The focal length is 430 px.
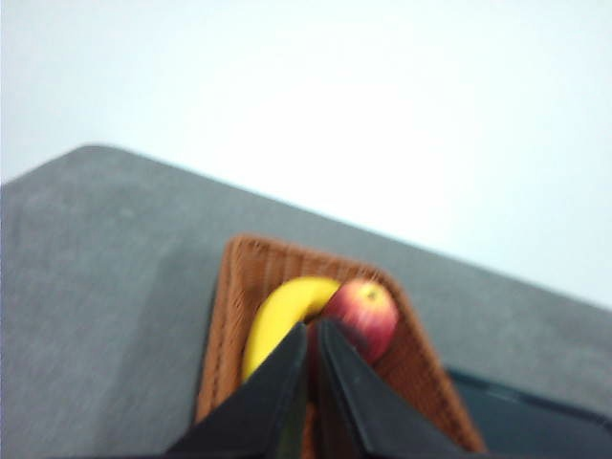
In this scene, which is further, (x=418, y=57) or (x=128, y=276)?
(x=418, y=57)

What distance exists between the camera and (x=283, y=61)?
0.702 m

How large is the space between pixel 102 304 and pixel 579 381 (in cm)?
58.3

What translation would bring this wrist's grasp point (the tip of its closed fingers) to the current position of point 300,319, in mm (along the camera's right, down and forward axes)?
(-13, 55, 287)

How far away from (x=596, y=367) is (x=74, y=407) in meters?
0.661

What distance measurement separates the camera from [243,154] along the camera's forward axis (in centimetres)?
77.0

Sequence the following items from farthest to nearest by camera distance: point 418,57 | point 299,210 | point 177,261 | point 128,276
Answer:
point 299,210 → point 418,57 → point 177,261 → point 128,276

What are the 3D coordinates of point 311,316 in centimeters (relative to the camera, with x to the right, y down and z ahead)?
(-0.2, 8.7, 43.2)

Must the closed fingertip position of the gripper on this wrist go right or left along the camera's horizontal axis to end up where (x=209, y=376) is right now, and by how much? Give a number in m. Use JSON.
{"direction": "left", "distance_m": 0.069}

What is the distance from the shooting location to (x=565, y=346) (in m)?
0.657

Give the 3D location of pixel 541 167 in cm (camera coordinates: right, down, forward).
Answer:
(41.1, -11.2, 78.5)

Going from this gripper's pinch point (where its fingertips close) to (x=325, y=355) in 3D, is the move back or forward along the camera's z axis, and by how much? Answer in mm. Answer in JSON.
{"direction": "back", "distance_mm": 22}

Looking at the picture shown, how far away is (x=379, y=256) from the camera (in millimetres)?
738

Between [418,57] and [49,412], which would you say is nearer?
[49,412]

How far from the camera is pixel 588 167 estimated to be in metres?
0.784

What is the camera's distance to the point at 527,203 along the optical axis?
815 mm

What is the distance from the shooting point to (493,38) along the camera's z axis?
27.27 inches

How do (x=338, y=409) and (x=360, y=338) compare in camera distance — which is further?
(x=360, y=338)

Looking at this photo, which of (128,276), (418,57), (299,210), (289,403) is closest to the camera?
(289,403)

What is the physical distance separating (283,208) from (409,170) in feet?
0.788

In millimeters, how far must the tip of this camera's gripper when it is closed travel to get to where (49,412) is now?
259

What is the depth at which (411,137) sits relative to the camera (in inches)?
30.02

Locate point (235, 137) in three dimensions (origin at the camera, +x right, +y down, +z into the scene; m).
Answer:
(-0.135, -0.162, 0.756)

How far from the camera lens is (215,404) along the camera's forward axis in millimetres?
268

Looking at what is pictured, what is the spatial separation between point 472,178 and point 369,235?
0.214m

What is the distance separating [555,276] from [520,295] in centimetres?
13.9

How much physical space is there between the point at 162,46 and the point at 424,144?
1.516 ft
